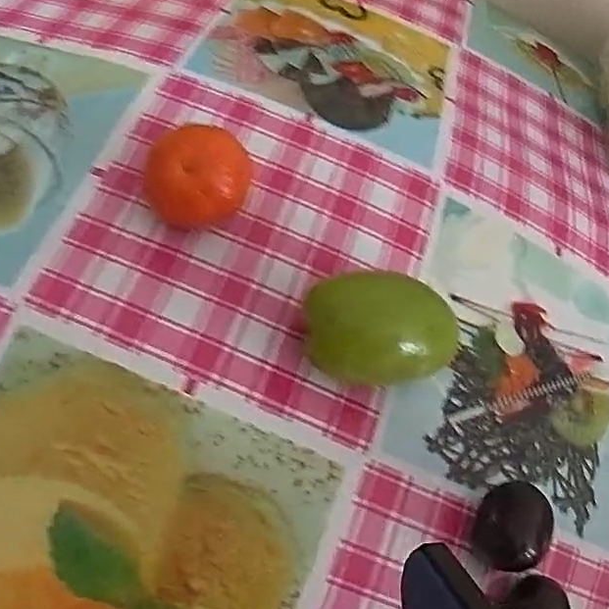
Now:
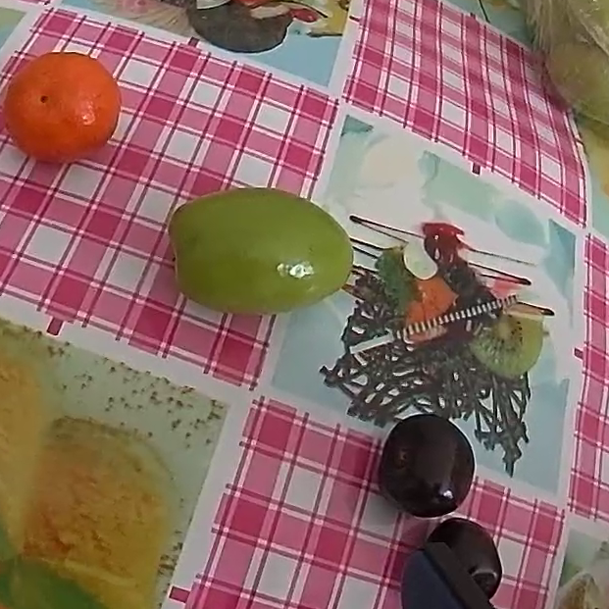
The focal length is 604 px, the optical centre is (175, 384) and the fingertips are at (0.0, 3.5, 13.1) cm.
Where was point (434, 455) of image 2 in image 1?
[523, 518]
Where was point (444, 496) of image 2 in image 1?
[528, 555]
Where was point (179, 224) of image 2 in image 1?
[317, 301]
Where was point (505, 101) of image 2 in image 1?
[582, 183]
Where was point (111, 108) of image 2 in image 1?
[245, 181]
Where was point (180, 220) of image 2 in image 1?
[317, 298]
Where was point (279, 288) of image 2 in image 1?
[397, 364]
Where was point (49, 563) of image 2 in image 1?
[178, 606]
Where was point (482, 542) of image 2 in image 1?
[557, 597]
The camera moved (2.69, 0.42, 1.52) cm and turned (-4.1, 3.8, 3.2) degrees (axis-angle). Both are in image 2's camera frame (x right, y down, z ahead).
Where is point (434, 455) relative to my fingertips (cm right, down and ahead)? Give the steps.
Same point in image 1: (523, 518)
Lens distortion: too large to triangulate
Depth ≈ 15.7 cm
Right of the camera ≈ 7.3 cm
Down from the camera ≈ 2.0 cm
Offset = (right, down, depth) - fingertips = (7.3, 2.0, 15.7) - (0.0, 3.5, 13.1) = (7.3, -1.5, 2.6) cm
If I closed now, would that point be between the fingertips? no
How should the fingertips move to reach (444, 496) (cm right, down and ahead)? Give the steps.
Same point in image 1: (528, 555)
Lens distortion: too large to triangulate
Depth ≈ 15.6 cm
Right of the camera ≈ 7.6 cm
Down from the camera ≈ 3.1 cm
Offset = (right, down, depth) - fingertips = (7.6, 3.1, 15.6) - (0.0, 3.5, 13.1) = (7.6, -0.4, 2.5) cm
If I closed now, would that point be between the fingertips? no
